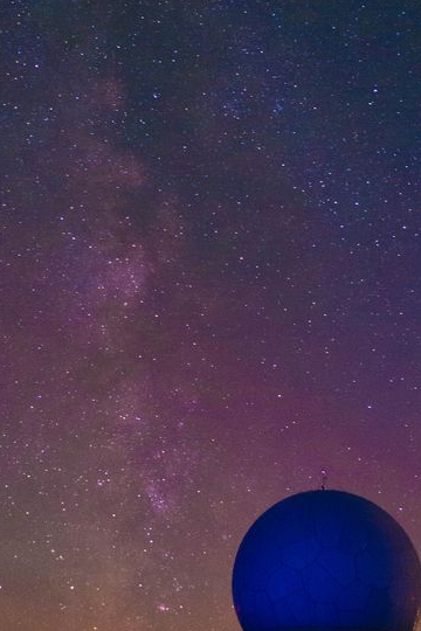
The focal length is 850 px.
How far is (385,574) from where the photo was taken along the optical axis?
153ft

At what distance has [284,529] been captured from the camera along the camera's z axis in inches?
1917

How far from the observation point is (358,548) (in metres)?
46.7

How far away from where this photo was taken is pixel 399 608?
46.8 meters

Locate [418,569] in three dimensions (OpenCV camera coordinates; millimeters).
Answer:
(11837, 14814, 49520)

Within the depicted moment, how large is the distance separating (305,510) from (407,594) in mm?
6994

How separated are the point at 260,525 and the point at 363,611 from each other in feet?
27.2

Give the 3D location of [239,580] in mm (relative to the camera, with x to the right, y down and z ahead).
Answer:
(1629, 15681, 49847)

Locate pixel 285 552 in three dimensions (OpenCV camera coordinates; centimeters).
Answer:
(413, 1333, 4738)

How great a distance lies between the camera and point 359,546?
4682 cm

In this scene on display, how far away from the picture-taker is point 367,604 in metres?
45.5

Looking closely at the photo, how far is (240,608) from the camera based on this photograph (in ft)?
162

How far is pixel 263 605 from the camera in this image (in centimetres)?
4710

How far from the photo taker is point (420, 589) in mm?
49137
